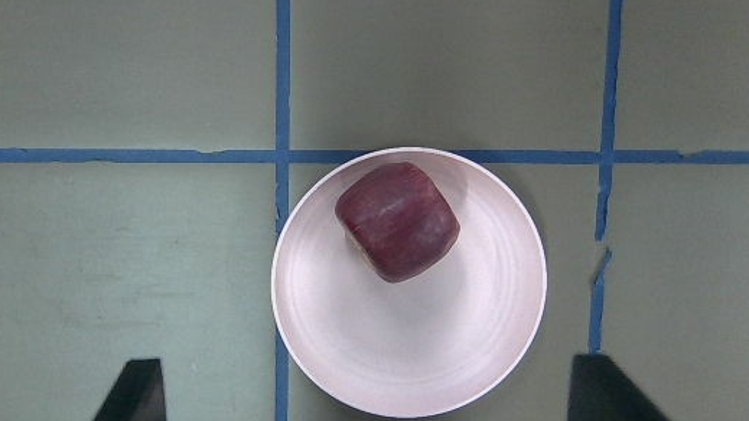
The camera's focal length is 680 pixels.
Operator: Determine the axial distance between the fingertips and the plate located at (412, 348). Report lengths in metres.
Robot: Roughly 0.332 m
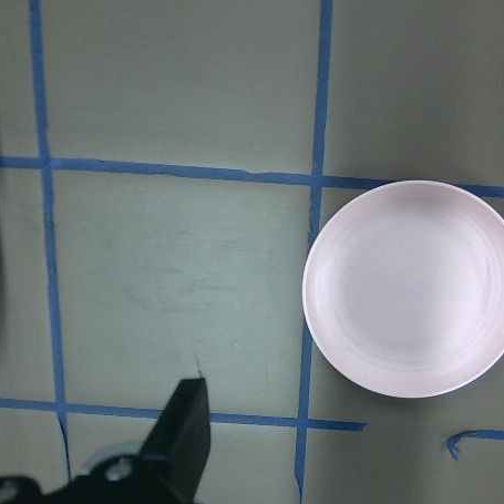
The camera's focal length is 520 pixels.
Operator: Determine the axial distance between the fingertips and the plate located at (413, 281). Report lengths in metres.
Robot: Roughly 0.305 m
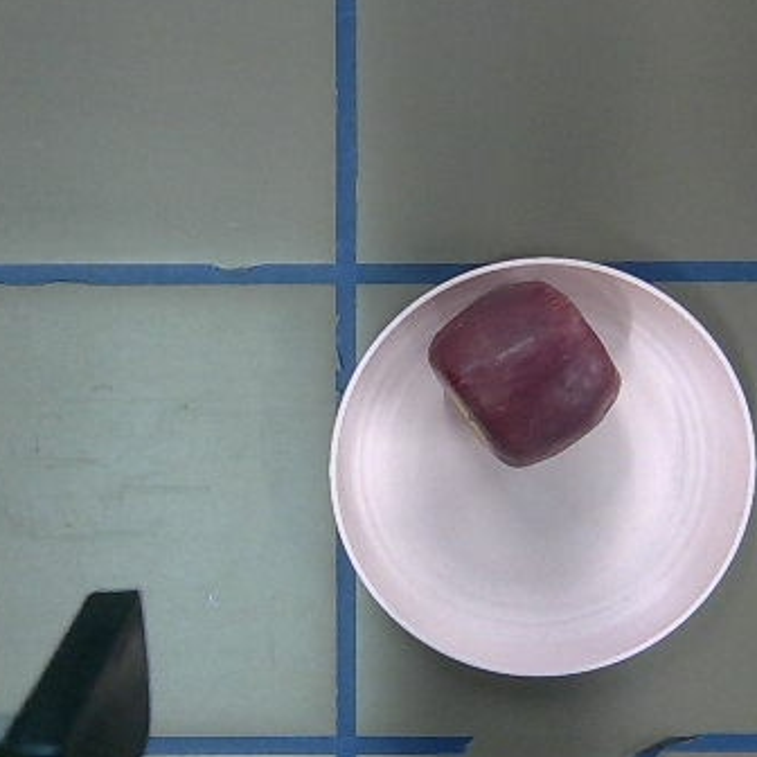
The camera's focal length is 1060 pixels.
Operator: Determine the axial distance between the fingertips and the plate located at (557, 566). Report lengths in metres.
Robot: Roughly 0.338 m
